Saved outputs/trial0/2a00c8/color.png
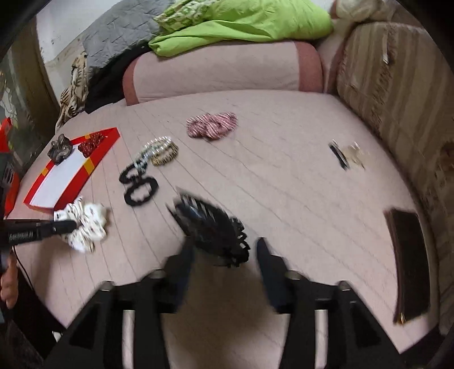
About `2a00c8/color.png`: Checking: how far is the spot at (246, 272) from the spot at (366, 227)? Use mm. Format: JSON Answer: {"value_mm": 159}
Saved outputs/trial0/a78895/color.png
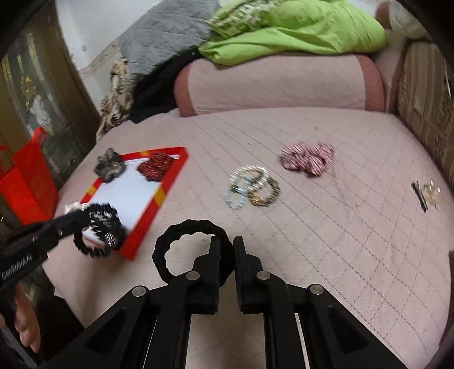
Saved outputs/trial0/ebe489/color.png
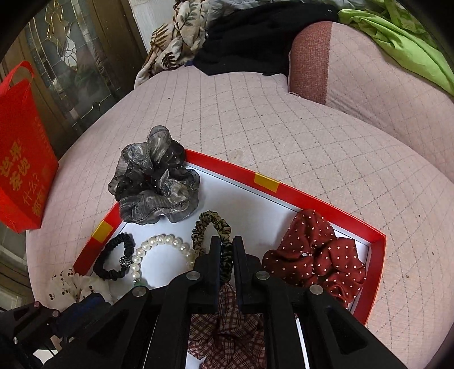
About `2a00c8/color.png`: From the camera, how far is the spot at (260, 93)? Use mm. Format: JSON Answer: {"value_mm": 461}
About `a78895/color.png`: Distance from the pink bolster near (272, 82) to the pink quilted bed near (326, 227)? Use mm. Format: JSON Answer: {"value_mm": 474}
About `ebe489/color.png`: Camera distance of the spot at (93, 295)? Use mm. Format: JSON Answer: {"value_mm": 93}
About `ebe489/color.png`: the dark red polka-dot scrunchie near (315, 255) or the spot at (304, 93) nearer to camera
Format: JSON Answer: {"value": "dark red polka-dot scrunchie near (315, 255)"}
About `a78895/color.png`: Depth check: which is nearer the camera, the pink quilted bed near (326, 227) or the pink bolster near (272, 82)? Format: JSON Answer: {"value": "pink quilted bed"}
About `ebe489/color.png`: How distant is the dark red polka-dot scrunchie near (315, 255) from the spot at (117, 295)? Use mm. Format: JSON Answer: {"value_mm": 191}
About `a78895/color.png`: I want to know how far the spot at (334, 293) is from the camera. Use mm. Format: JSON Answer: {"value_mm": 141}
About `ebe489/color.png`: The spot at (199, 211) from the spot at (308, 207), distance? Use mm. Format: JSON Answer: {"value_mm": 107}
